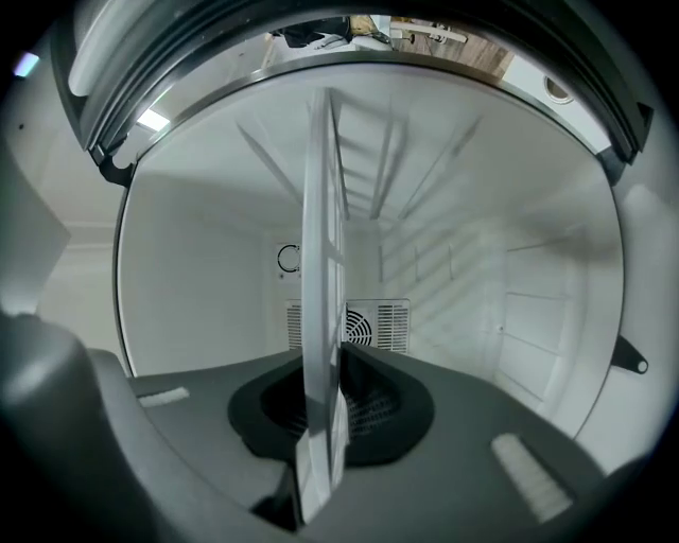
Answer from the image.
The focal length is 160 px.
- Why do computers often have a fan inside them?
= A fan moves air over the hot parts so that they don't overheat.
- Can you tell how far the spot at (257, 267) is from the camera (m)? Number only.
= 0.240
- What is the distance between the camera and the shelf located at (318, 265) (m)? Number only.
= 0.065
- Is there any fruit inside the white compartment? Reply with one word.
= No
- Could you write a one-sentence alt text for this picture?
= A fisheye view from a gripper shows a slatted rack standing edge-on in front of an empty white compartment with vents at the back.
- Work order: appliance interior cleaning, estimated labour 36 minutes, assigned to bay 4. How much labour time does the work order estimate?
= The work order estimates 36 minutes of labour.
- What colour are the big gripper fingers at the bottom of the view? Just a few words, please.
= Dark grey
